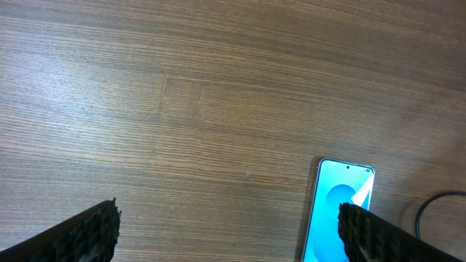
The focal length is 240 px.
the phone along-axis offset from fingertips (cm)	15.3
the phone lateral offset from jaws (cm)	13.2 to the right
